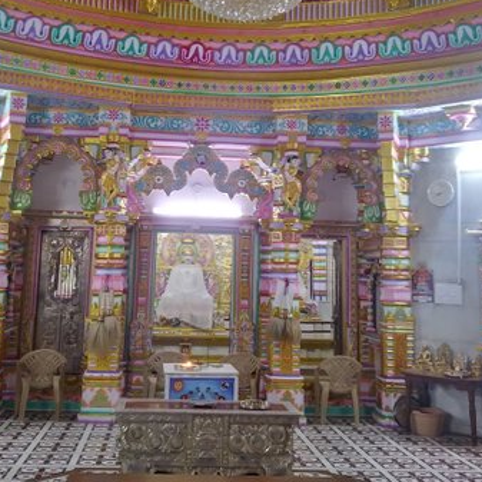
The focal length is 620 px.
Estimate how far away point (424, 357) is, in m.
8.328
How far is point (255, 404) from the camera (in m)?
6.117
